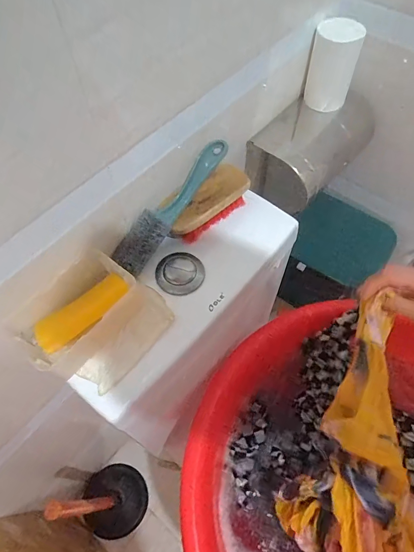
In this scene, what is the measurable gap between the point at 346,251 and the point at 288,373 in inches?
9.89

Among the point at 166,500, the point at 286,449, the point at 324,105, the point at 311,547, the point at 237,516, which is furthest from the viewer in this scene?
the point at 166,500

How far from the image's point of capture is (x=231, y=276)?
44.5 cm

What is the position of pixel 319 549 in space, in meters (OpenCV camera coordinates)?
(0.136, 0.332, 0.442)

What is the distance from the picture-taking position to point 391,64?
541mm

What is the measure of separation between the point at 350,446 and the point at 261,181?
1.292 ft

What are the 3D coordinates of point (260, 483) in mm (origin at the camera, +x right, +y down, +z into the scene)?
(79, 305, 534)

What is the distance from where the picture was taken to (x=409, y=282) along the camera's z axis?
40.3cm

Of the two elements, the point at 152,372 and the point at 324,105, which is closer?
the point at 152,372

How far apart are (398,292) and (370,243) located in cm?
28.2

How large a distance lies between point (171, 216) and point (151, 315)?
127 mm

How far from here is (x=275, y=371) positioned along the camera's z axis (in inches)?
23.22

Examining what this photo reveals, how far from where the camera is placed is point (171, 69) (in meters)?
0.565

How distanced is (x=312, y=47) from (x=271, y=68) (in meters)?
0.063

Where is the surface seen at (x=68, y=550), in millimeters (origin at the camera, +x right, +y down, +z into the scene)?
(-274, 544, 722)

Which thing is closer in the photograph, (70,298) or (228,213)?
(70,298)

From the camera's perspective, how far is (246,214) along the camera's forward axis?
0.499 m

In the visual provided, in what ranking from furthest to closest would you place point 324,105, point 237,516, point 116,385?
point 324,105, point 237,516, point 116,385

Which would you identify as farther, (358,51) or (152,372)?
(358,51)

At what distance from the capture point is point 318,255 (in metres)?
0.688

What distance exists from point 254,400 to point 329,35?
1.780ft

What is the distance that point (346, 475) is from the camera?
1.306ft

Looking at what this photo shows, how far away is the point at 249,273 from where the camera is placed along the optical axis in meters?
0.454
